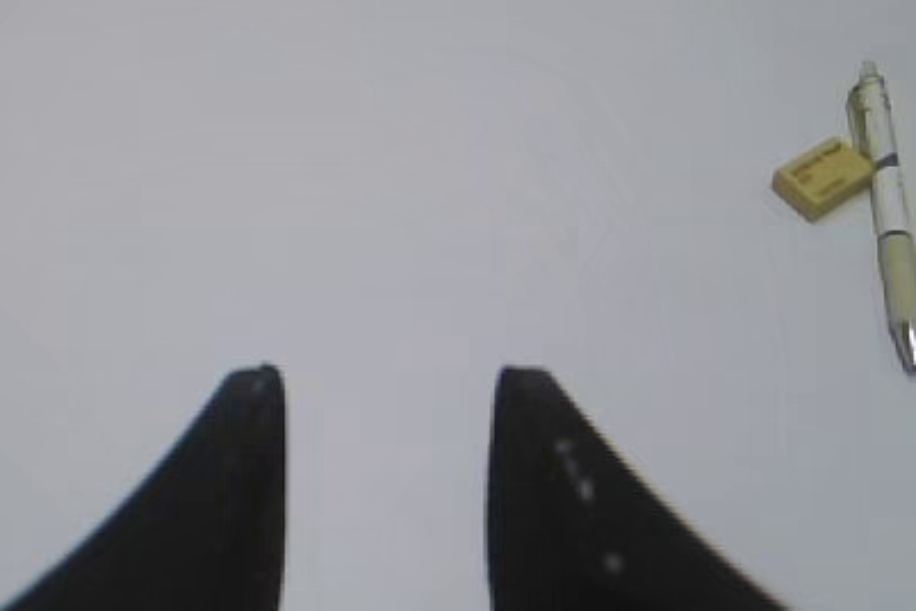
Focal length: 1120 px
Starting from the middle of the photo, should the arm slide right or left to avoid the eraser? Format: JSON
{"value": "left"}
If the image were mirrored left to right before planning, on which side, left or right, would the eraser appear? Format: JSON
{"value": "left"}
